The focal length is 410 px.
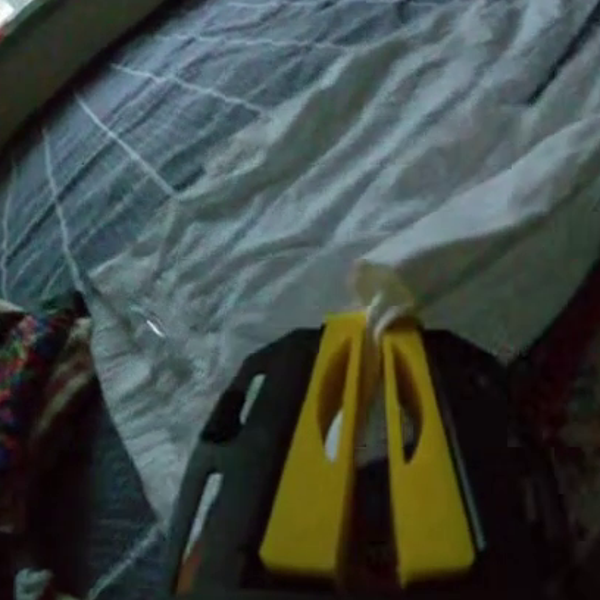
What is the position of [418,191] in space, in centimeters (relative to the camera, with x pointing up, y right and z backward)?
(9.1, 9.6, -32.9)

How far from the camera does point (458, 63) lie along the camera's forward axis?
48.8cm

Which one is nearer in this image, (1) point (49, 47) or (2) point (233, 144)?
(2) point (233, 144)

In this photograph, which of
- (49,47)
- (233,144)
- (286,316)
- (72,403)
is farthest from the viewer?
(49,47)

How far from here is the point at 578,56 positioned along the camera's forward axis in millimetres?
382

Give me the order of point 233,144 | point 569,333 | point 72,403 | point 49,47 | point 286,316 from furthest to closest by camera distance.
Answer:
1. point 49,47
2. point 233,144
3. point 72,403
4. point 286,316
5. point 569,333

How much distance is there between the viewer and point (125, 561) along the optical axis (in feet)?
1.021

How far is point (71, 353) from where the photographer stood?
0.450 meters

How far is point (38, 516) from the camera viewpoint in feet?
1.244

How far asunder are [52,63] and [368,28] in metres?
1.650

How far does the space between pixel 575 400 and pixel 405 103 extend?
1.321 feet

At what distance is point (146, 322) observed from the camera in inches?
16.78

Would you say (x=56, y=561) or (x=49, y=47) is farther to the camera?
(x=49, y=47)

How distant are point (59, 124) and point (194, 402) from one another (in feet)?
5.093

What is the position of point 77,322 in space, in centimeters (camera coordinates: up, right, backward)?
(-2.6, -28.3, -49.2)

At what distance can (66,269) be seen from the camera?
2.130ft

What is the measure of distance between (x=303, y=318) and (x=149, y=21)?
6.680ft

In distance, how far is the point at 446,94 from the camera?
1.487 feet

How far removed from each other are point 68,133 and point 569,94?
1411mm

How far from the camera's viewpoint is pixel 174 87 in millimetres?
918

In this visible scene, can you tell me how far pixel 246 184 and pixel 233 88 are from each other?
0.387 m

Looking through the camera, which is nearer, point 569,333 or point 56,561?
point 569,333

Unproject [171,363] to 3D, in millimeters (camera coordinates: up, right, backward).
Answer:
(-58, -121, -380)
